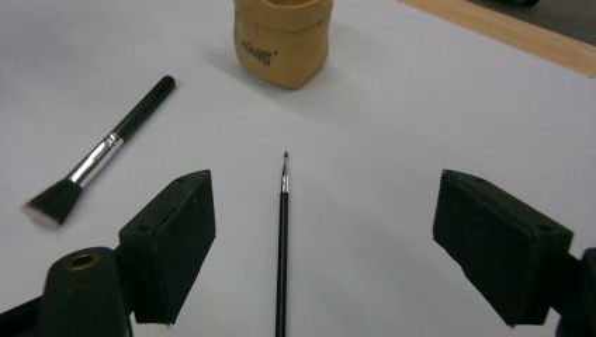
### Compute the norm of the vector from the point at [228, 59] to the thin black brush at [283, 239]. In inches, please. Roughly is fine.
As the crow flies, the point at [228, 59] to the thin black brush at [283, 239] is 7 inches.

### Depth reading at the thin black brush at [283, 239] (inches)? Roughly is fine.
Relative to the camera, the thin black brush at [283, 239] sits at a depth of 8 inches.

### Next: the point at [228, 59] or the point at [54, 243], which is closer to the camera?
The nearer to the camera, of the point at [228, 59] and the point at [54, 243], is the point at [54, 243].

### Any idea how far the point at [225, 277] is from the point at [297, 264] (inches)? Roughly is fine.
The point at [297, 264] lies at a distance from the point at [225, 277] of about 2 inches.

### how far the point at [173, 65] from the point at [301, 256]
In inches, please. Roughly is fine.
As the crow flies, the point at [173, 65] to the point at [301, 256] is 9 inches.

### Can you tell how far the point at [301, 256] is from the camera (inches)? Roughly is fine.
The point at [301, 256] is at a depth of 8 inches.

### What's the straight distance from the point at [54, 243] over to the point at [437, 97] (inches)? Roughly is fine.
Measured point to point, the point at [54, 243] and the point at [437, 97] are 12 inches apart.

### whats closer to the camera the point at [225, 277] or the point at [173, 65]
Of the two, the point at [225, 277] and the point at [173, 65], the one nearest the camera is the point at [225, 277].

